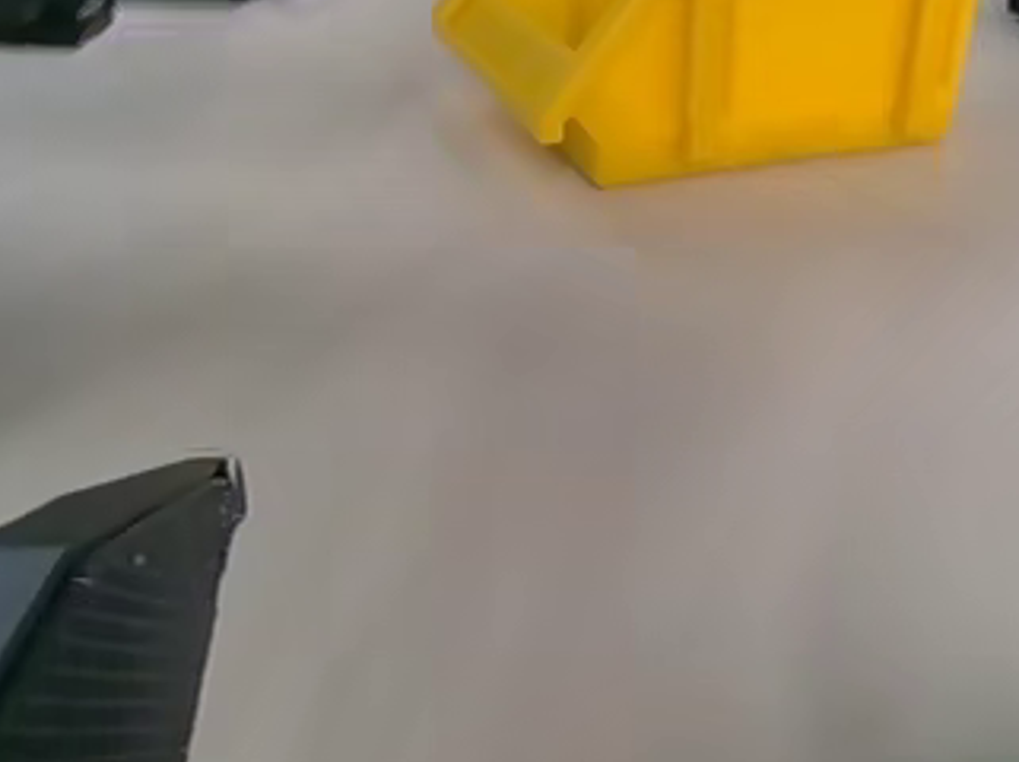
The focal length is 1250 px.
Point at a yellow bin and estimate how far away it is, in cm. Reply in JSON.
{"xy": [680, 20], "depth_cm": 38.0}
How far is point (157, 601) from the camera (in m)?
0.084
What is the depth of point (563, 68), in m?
0.382
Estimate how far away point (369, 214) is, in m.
0.385
